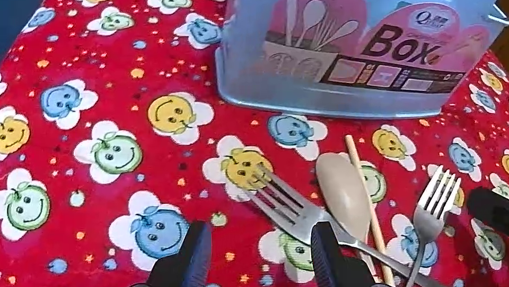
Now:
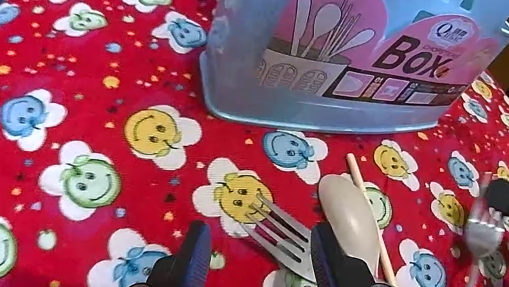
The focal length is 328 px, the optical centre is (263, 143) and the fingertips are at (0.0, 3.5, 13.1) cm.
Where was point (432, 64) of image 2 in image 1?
[421, 51]
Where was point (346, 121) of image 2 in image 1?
[345, 106]
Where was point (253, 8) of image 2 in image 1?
[250, 7]
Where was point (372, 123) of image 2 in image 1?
[371, 109]
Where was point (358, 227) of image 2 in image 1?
[351, 201]
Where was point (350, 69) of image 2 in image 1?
[341, 57]
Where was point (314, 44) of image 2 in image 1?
[305, 35]
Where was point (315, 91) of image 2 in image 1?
[313, 77]
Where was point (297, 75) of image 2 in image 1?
[294, 63]
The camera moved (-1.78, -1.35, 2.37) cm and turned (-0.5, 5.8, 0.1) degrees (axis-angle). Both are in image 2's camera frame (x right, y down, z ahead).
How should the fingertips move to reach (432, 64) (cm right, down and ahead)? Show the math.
Match in image 1: (421, 51)
Lens distortion: large, but it has little effect on this depth
With the camera's turn undone = (421, 51) rotated by (0.5, -5.8, -0.1) degrees = (382, 52)
Shift in x = 382 − 432 = -50 px
Pixels from centre = 382 − 263 = 119 px
Depth = (focal length × move right − pixels from centre × move ahead) / shift = (328 × (-1.78) − 119 × 2.37) / (-50) = (-583.84 − 282.03) / (-50) = -865.87 / (-50) = 17.3 cm
Right of the camera ≈ 10.1 cm
Down from the camera ≈ -4.7 cm
Offset = (right, down, depth) − fingertips = (10.1, -4.7, 17.3) − (0.0, 3.5, 13.1) = (10.1, -8.2, 4.2) cm
Is that point where the fingertips would close? no
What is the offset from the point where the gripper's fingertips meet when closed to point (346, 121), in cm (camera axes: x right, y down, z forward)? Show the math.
Match in image 1: (345, 106)
Lens distortion: small
With the camera's turn undone = (345, 106) rotated by (0.5, -5.8, -0.1) degrees = (310, 104)
Shift in x = 310 − 346 = -36 px
Pixels from centre = 310 − 263 = 47 px
Depth = (focal length × move right − pixels from centre × move ahead) / shift = (328 × (-1.78) − 47 × 2.37) / (-36) = (-583.84 − 111.39) / (-36) = -695.23 / (-36) = 19.3 cm
Right of the camera = (x − centre x) × depth / focal length = (346 − 263) × 19.3 / 328 = 4.9 cm
Down from the camera = (y − centre y) × depth / focal length = (121 − 143) × 19.3 / 328 = -1.3 cm
Offset = (right, down, depth) − fingertips = (4.9, -1.3, 19.3) − (0.0, 3.5, 13.1) = (4.9, -4.8, 6.2) cm
Is that point where the fingertips would close? no
